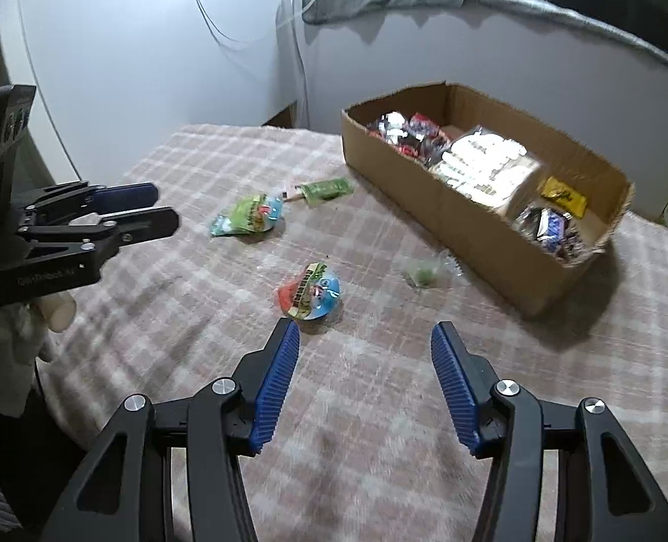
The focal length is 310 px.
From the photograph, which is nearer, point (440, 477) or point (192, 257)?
point (440, 477)

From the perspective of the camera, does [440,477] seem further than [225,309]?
No

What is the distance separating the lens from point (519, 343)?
0.18 m

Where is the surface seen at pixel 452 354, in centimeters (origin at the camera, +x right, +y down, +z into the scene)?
(3.6, 2.7, 9.0)

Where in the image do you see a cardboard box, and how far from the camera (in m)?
[411,191], 0.236 m

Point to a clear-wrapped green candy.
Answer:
[424,275]

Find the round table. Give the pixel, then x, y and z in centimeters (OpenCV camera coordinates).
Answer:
(411, 434), at (4.2, 9.3, 15.5)

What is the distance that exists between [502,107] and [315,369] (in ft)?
1.05

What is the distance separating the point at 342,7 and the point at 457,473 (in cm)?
82.2

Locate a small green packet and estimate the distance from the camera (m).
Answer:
(325,189), 0.292 m

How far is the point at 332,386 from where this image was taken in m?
0.18

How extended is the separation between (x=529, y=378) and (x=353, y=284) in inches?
5.52

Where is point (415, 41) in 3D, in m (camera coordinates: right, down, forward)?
(0.170, -0.508, 0.538)

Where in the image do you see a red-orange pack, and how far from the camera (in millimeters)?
(310, 297), 204 millimeters

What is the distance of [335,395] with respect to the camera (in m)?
0.18

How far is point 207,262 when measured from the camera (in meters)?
0.26

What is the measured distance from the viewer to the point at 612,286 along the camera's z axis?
0.18 meters

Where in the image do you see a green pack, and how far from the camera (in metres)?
[249,216], 0.263 metres

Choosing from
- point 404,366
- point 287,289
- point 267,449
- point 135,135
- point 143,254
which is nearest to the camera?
point 267,449

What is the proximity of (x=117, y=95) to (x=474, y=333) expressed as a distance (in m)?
0.57

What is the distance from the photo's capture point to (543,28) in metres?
0.37

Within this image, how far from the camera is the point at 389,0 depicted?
1.574 feet

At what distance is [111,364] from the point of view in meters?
0.20
